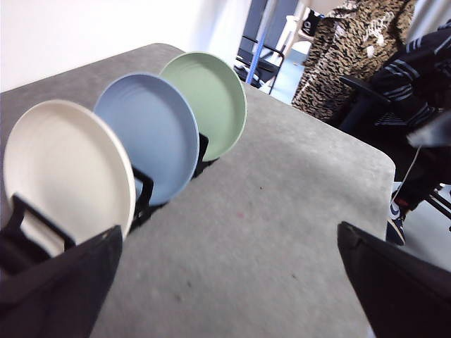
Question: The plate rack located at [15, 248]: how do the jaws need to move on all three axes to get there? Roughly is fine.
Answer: 269 millimetres left, 162 millimetres down and 236 millimetres forward

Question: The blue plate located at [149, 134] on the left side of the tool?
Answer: yes

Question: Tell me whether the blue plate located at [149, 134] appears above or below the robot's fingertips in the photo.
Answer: above

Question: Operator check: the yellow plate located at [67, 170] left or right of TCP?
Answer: left

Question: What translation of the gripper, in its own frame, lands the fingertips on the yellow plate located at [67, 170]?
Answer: 215 millimetres left, 77 millimetres down and 290 millimetres forward

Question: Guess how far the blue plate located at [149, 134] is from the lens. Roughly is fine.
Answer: 506 millimetres

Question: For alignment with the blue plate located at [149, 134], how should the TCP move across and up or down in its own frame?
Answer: 130 millimetres left and 55 millimetres down

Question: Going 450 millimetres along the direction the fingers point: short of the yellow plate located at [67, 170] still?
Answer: no

